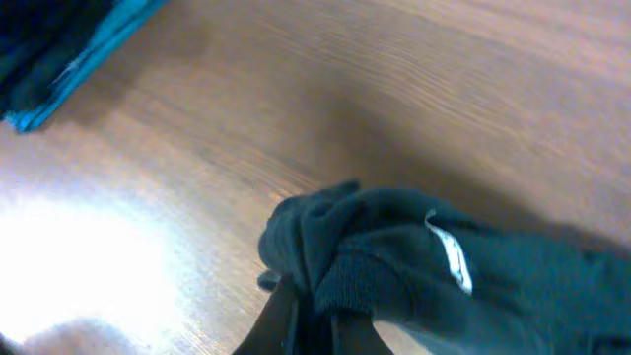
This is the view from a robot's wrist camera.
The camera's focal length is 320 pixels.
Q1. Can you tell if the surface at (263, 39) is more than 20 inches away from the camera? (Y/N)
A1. N

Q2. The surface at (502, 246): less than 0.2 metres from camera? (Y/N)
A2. N

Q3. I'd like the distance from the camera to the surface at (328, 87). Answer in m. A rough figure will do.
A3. 0.37

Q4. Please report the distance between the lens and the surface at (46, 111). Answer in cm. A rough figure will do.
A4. 44

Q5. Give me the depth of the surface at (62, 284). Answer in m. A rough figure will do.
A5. 0.37

